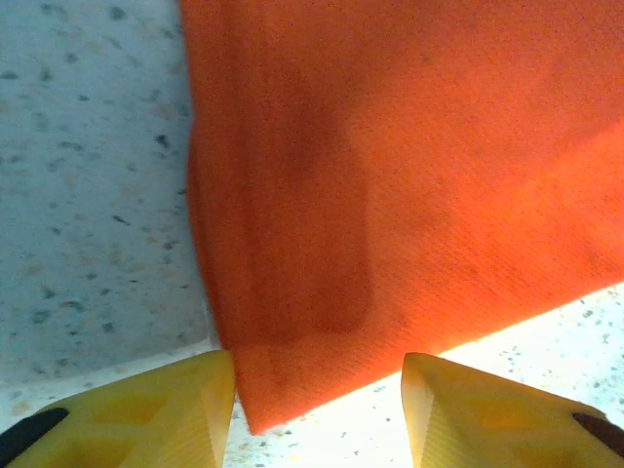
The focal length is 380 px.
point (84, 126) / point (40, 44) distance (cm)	1.7
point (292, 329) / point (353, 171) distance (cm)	4.6
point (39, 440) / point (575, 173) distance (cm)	15.2
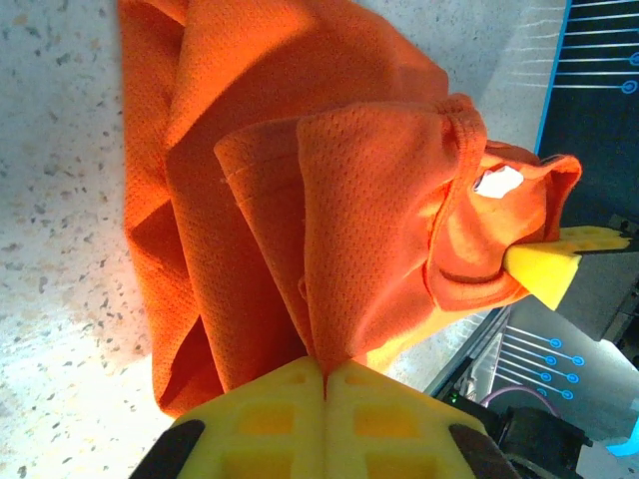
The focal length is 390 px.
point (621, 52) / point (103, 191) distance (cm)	69.6
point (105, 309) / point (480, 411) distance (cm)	46.1
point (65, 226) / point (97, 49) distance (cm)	5.2
